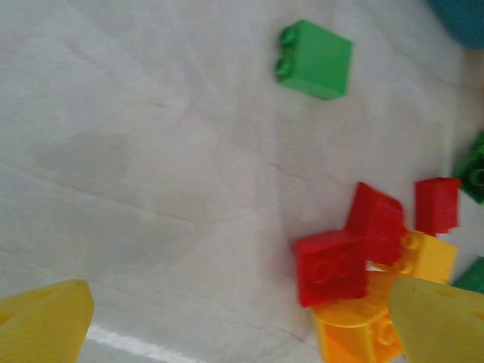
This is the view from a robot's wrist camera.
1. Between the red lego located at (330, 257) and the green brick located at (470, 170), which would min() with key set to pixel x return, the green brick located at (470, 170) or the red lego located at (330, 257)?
the red lego
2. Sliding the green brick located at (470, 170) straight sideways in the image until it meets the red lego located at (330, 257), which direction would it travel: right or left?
left
